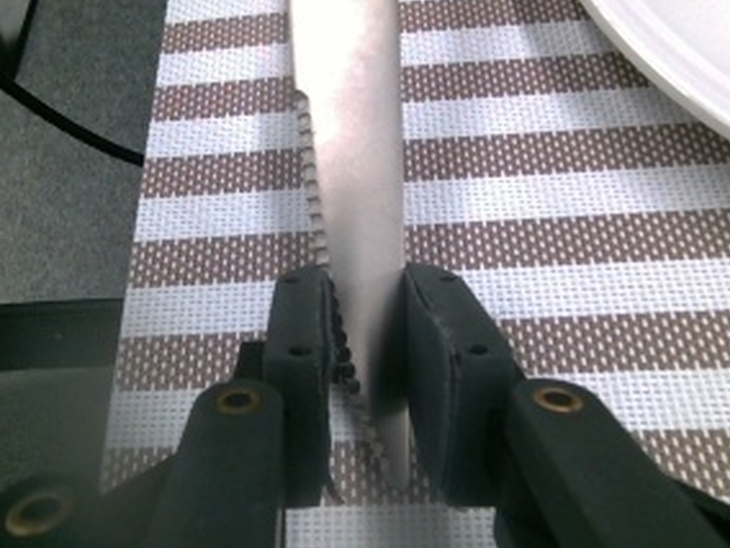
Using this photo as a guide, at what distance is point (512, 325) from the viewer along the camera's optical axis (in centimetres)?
11.4

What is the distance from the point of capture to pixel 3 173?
94.9 centimetres

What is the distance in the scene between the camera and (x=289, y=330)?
0.077 m

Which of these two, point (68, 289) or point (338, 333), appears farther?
point (68, 289)

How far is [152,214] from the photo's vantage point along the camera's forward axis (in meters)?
0.126

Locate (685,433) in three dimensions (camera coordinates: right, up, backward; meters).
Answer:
(0.057, -0.029, -0.105)

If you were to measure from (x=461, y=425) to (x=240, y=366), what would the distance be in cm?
3.1

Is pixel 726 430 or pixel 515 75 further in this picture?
pixel 515 75

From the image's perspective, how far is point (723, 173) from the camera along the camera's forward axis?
0.417 feet

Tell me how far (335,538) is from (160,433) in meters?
0.039

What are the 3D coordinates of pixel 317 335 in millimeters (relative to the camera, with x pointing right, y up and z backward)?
(-7, -8, -75)

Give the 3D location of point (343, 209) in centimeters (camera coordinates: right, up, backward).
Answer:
(-0.4, 1.1, -9.7)

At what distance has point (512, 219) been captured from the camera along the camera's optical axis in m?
0.124

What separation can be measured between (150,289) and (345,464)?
58mm

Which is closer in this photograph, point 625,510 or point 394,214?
point 625,510

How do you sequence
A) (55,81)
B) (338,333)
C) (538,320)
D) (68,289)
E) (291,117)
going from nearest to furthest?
(338,333) < (538,320) < (291,117) < (68,289) < (55,81)

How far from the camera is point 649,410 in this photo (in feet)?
0.351

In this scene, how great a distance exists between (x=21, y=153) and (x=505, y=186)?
1.086 metres

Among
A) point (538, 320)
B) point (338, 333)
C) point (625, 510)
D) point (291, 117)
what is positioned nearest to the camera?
point (625, 510)

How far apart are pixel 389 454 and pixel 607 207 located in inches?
2.88

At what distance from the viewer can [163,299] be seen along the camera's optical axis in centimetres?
11.7

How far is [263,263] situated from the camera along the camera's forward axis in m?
0.120

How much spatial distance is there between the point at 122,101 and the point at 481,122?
1.033 metres
